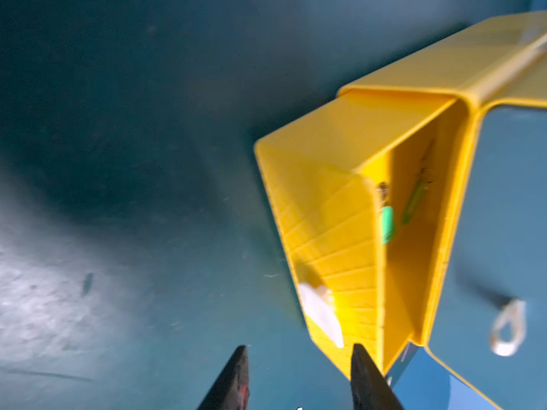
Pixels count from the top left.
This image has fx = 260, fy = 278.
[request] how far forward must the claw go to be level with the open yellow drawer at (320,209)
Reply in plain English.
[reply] The fingertips would draw even with the open yellow drawer at (320,209) after a forward move of 29 millimetres.
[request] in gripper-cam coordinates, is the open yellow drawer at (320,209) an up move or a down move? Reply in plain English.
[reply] Per the wrist feed, pointing the jaws at the open yellow drawer at (320,209) needs a move up.
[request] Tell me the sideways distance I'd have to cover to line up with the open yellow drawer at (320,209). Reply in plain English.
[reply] The sideways correction needed to align the end effector with the open yellow drawer at (320,209) is 8 millimetres to the right.
